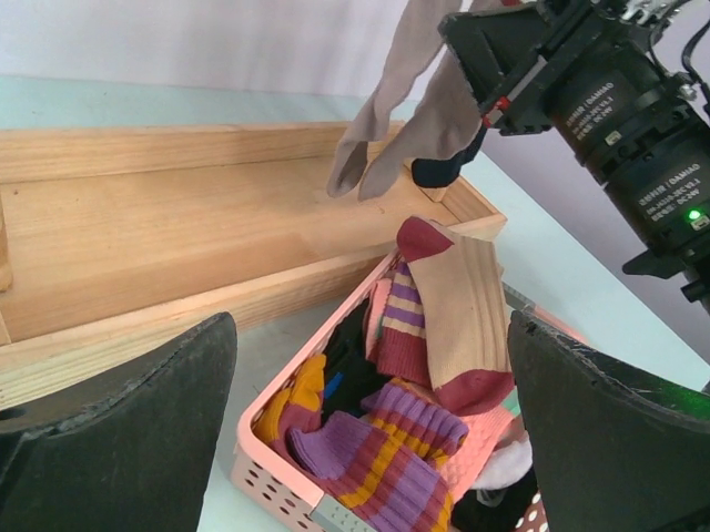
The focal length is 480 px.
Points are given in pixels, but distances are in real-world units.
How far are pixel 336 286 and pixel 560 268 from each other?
16.05 inches

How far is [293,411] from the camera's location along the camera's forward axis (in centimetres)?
30.6

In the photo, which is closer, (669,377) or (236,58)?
(669,377)

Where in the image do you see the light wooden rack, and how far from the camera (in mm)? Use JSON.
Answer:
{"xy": [149, 211], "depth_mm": 479}

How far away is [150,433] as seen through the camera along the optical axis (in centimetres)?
9.3

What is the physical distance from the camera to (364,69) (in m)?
0.83

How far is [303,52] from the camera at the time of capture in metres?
0.74

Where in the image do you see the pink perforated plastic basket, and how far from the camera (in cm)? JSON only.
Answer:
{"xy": [271, 479], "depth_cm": 28.5}

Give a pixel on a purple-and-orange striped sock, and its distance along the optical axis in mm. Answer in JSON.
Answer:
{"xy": [382, 466], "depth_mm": 320}

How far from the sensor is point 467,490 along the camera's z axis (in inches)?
14.84

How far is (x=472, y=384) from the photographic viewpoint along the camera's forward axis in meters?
0.40

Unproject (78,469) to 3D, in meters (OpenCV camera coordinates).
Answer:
(-0.041, 0.030, 0.072)

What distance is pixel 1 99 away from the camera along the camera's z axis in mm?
523

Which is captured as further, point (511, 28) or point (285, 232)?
point (285, 232)

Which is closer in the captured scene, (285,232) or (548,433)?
(548,433)

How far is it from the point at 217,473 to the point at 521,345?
276 millimetres

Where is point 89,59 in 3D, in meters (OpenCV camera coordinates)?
(-0.320, -0.250, 0.587)

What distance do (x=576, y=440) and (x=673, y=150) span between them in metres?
0.19

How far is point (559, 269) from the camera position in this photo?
704 millimetres

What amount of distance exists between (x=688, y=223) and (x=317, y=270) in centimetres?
29.1
